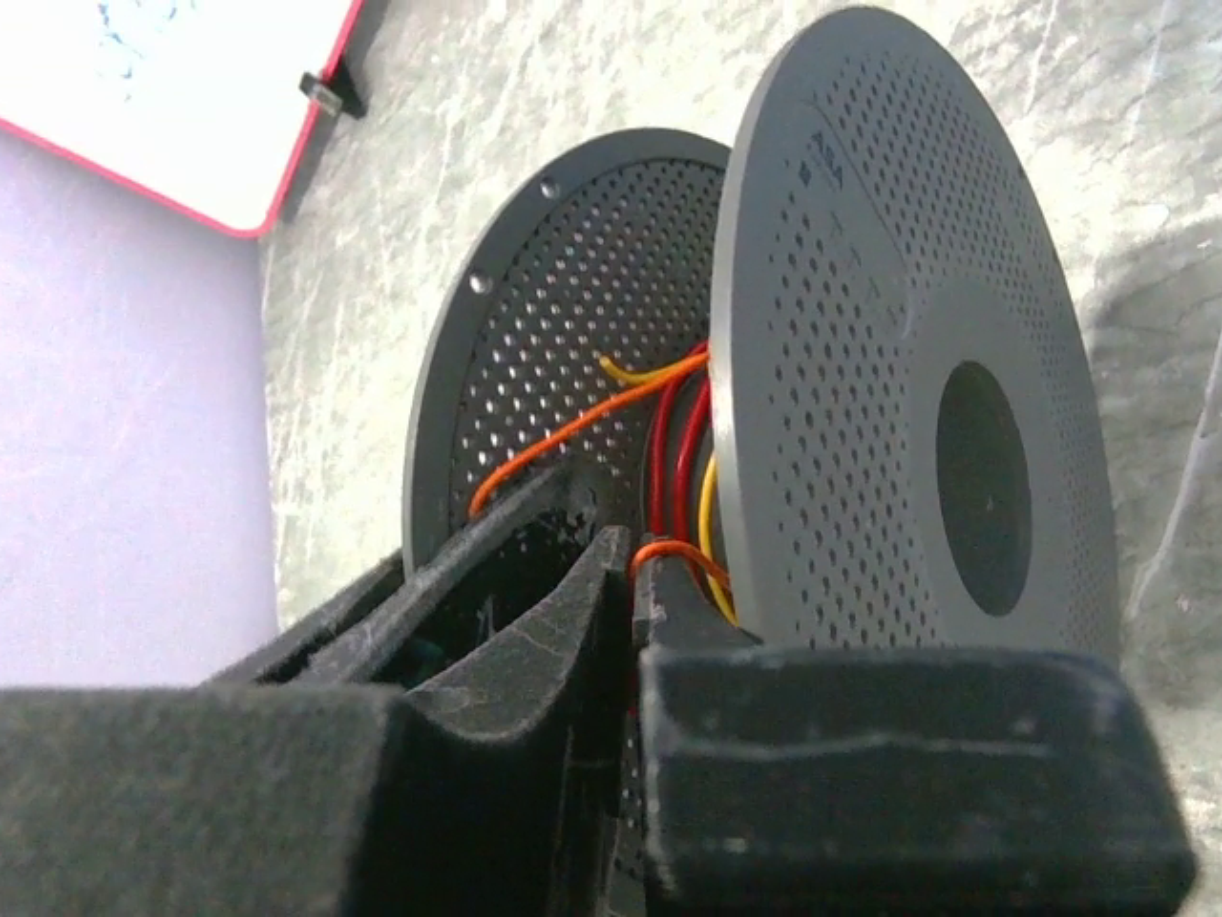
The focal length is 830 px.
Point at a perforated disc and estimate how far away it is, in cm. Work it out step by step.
Location: (583, 285)
Endpoints: (478, 243), (601, 398)
Apparent size = √((601 - 478)² + (398 - 243)²) = 198 px
Real size ≈ 3.9 cm
Distance = focal length · real size / apparent size = 830 · 3.9 / 198 = 16.3 cm
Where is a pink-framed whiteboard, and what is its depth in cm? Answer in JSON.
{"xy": [144, 85], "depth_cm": 53.6}
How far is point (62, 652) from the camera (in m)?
0.56
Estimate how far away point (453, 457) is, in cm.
15.3
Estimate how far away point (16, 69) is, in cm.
52.3
